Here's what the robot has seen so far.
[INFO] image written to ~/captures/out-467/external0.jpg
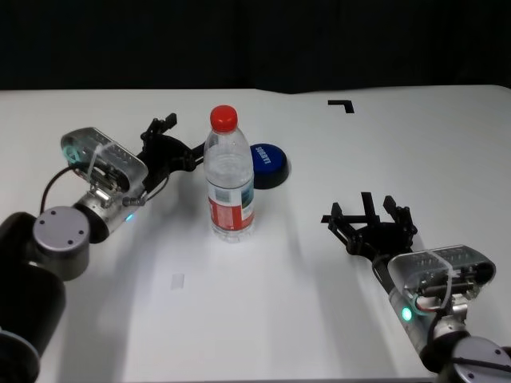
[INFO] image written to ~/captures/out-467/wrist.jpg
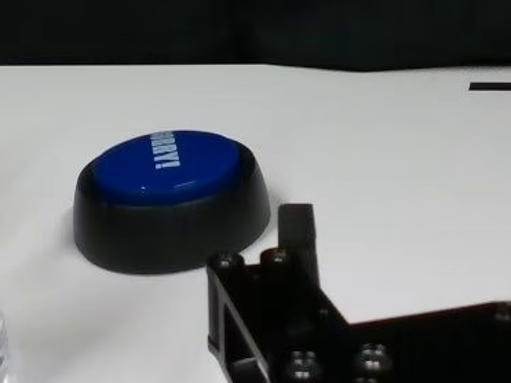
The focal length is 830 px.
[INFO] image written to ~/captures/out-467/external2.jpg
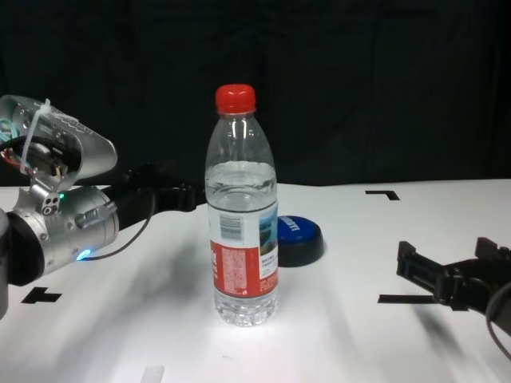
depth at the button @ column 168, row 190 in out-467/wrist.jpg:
337 mm
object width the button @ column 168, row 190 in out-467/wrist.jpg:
84 mm
